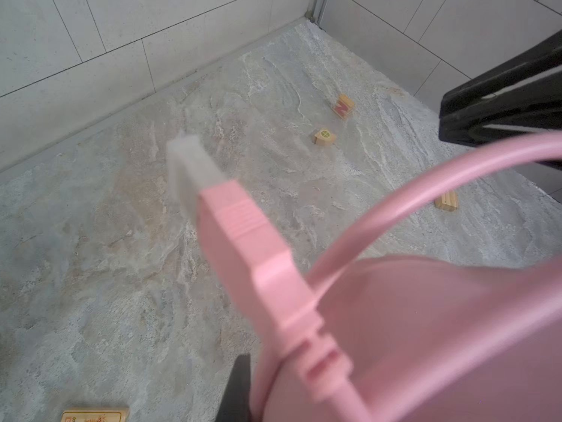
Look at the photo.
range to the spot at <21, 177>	12 in.
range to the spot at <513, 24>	20 in.
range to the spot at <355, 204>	17 in.
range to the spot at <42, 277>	11 in.
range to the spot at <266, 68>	21 in.
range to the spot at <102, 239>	12 in.
